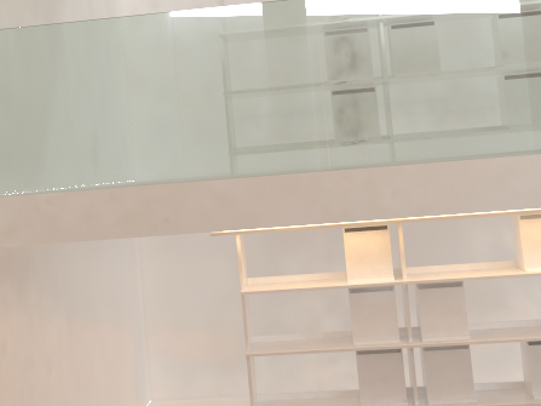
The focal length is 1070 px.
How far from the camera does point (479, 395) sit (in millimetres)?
6016

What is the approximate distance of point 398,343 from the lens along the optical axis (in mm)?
5854

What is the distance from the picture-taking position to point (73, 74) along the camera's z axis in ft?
15.7

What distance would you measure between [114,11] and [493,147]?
5.76 meters

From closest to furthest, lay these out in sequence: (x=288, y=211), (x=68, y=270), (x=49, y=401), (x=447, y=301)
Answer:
(x=288, y=211) < (x=447, y=301) < (x=49, y=401) < (x=68, y=270)

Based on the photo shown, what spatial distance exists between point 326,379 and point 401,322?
2.81ft

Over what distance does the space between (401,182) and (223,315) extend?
5658mm

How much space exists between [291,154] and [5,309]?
2080 mm

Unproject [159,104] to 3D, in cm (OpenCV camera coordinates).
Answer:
(-50, -44, 477)

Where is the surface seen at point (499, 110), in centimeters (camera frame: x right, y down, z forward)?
(97, -40, 469)

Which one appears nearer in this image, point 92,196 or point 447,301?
point 92,196

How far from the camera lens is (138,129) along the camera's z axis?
4.77 metres

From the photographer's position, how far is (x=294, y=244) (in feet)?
32.9

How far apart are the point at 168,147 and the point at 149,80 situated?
1.02 feet

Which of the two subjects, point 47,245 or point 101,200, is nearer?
point 101,200

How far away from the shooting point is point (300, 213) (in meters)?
4.64

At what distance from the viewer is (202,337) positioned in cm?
1009

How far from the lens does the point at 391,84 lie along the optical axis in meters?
4.71

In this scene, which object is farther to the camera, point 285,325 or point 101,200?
point 285,325

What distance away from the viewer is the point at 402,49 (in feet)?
15.4

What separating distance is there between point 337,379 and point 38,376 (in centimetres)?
414

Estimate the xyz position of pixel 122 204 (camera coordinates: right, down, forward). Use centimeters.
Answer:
(-65, 1, 468)

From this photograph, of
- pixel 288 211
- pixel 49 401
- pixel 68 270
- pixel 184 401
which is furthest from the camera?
pixel 184 401
